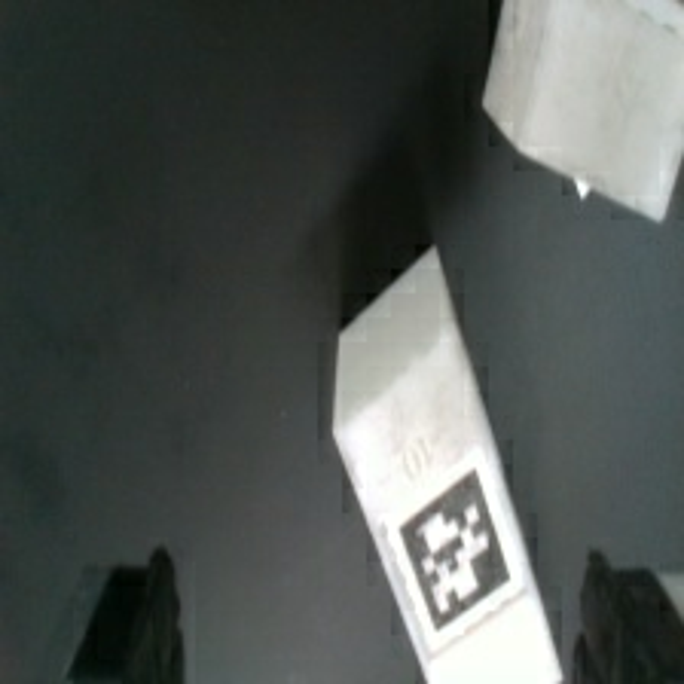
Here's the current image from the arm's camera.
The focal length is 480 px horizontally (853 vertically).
Quick one: depth of the spot at pixel column 169, row 538? -> About 0.152 m from the camera.
Work out how far the spot at pixel column 505, row 511 is from the spot at pixel column 661, row 38. -> The distance is about 0.062 m.
How far would I have to move to get from the spot at pixel column 575, row 548 to the spot at pixel column 16, row 447 in a straight line? -> Just about 0.171 m.
If I'm looking through this camera, how far away is the spot at pixel column 505, row 511? -> It's roughly 0.111 m from the lens.
camera to the spot at pixel column 16, row 447 distance pls -> I'd say 0.146 m.
State how much farther from the camera the spot at pixel column 163, row 264 is than the spot at pixel column 661, row 38. -> Something like 0.044 m.
